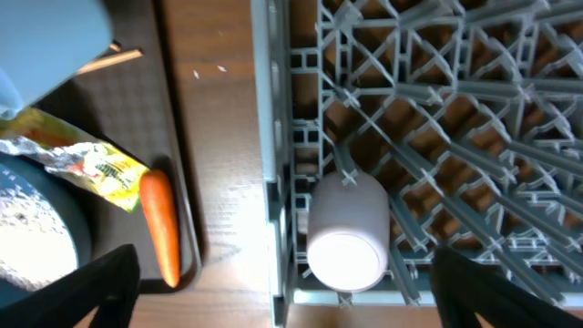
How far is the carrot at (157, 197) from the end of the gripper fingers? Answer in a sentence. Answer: I'd put it at 23.5 cm.
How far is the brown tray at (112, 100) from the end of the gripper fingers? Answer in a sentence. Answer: I'd put it at 28.0 cm.
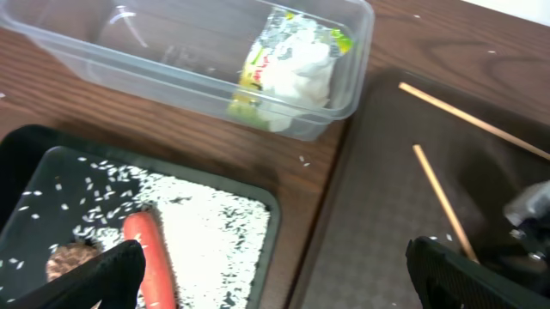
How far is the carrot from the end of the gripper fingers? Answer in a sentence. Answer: I'd put it at 20.8 cm.
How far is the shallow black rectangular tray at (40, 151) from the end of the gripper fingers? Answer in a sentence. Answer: I'd put it at 31.5 cm.
